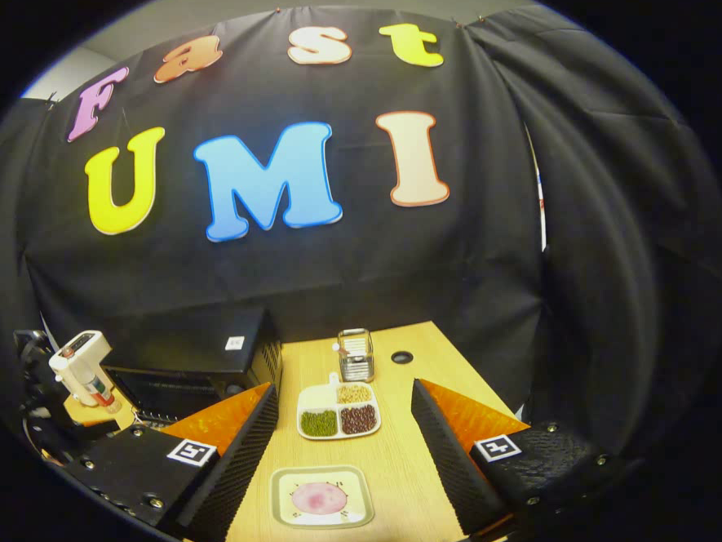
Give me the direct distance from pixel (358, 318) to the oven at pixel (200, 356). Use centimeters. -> 43.2 cm.
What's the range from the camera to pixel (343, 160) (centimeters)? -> 57.7 cm.
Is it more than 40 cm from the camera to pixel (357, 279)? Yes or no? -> Yes.
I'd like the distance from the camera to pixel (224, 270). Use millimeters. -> 591 mm.
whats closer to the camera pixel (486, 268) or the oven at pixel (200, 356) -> The oven at pixel (200, 356).
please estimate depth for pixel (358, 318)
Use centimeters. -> 70.1 cm.
